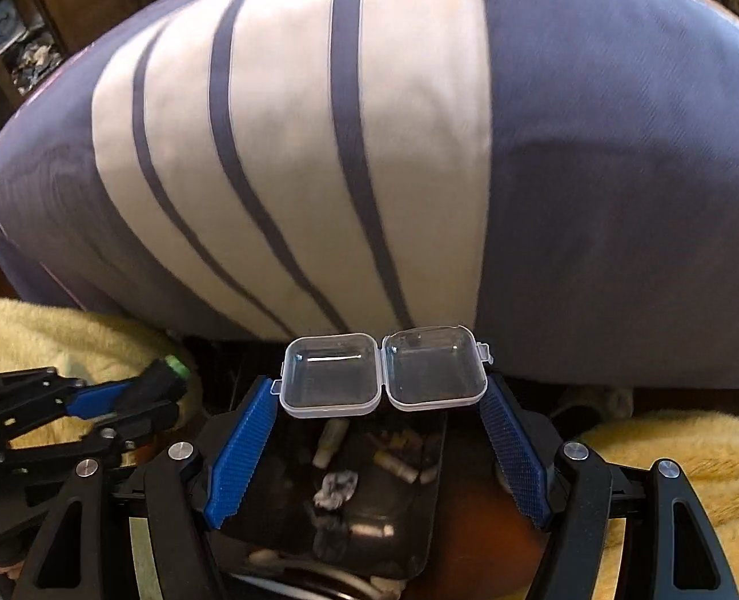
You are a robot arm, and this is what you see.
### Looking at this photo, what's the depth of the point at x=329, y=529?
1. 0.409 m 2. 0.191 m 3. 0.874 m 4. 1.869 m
1

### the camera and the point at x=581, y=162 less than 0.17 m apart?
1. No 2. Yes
2

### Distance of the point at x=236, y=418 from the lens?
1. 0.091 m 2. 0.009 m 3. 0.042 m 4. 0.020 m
1

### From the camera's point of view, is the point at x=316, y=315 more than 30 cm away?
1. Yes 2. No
2

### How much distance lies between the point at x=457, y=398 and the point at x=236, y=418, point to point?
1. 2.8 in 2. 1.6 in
1

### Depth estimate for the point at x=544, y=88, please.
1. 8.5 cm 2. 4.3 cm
1

